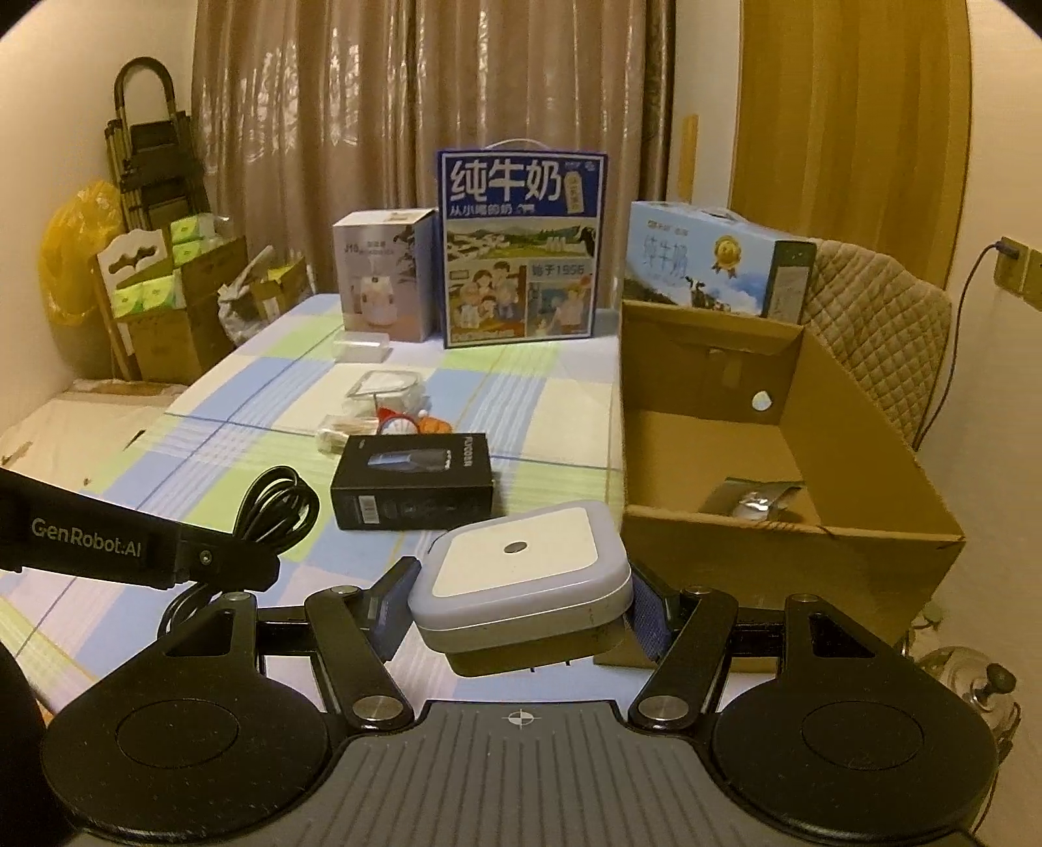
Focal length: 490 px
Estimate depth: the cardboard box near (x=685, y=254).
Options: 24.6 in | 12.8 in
24.6 in

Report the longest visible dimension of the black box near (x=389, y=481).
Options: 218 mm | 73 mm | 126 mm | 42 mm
126 mm

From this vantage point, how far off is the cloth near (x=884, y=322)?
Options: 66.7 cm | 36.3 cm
66.7 cm

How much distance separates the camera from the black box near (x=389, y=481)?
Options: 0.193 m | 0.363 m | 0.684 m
0.363 m

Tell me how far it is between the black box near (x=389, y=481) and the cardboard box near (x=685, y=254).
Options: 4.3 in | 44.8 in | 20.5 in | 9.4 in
20.5 in

